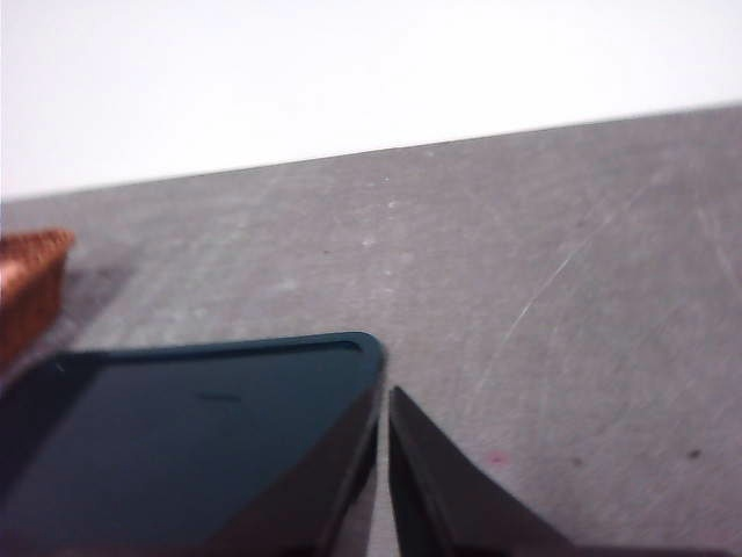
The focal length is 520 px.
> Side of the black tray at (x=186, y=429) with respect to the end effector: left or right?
left
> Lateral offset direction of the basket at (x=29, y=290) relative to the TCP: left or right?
left
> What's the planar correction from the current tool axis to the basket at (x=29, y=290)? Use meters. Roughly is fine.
left: 0.27m, down: 0.08m
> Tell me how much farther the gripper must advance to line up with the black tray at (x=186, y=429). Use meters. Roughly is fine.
approx. 0.15m
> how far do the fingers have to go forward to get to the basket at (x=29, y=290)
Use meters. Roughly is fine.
approx. 0.26m
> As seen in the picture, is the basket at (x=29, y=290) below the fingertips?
no
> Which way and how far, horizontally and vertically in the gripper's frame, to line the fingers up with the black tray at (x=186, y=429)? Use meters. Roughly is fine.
left: 0.11m, down: 0.12m
